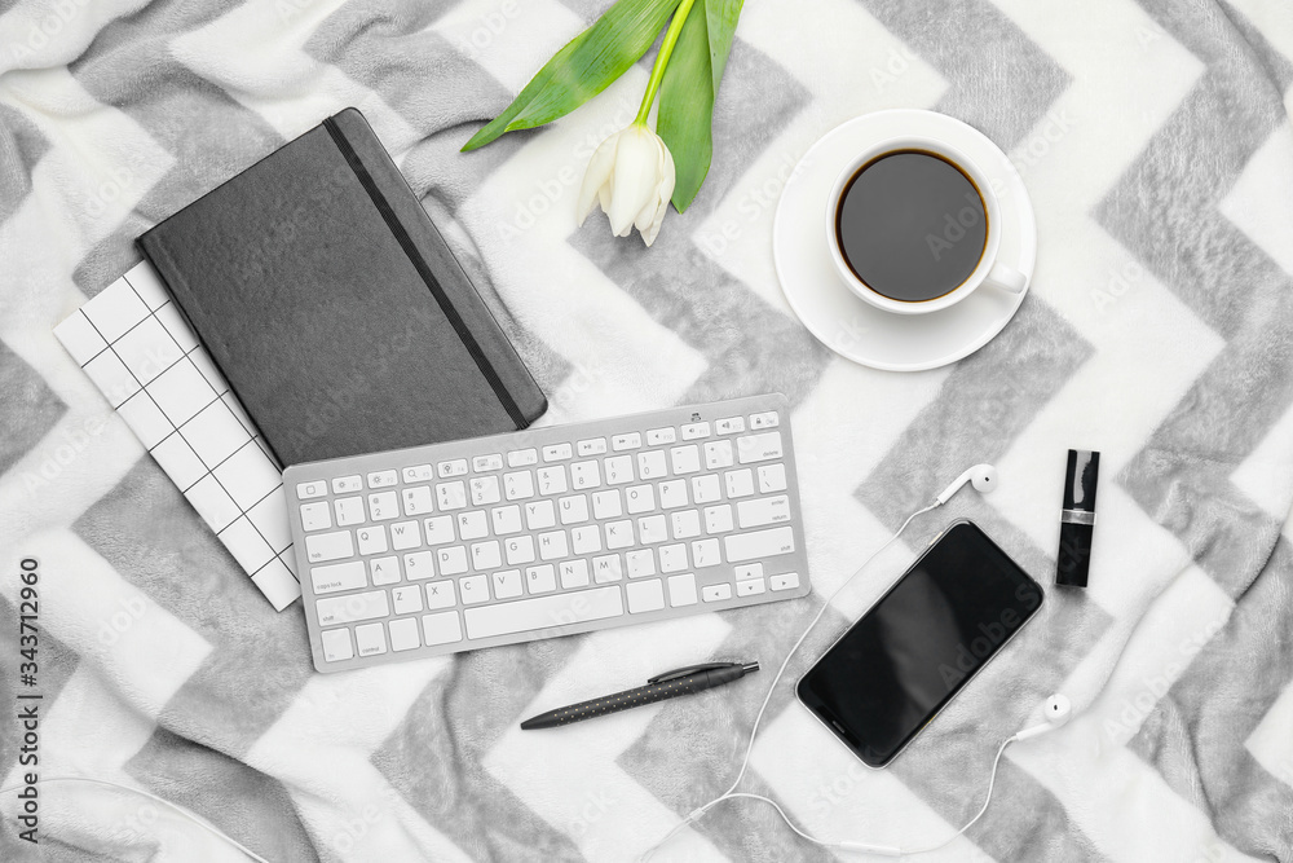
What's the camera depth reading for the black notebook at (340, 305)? About 648 millimeters.
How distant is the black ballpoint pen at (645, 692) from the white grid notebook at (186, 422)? About 299 millimeters.
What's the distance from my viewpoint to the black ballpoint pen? About 646 millimeters.
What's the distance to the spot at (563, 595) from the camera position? About 648 millimeters.
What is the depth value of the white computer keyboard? About 649 millimeters.
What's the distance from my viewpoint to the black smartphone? About 648 millimeters.
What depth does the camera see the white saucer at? About 640 millimeters.
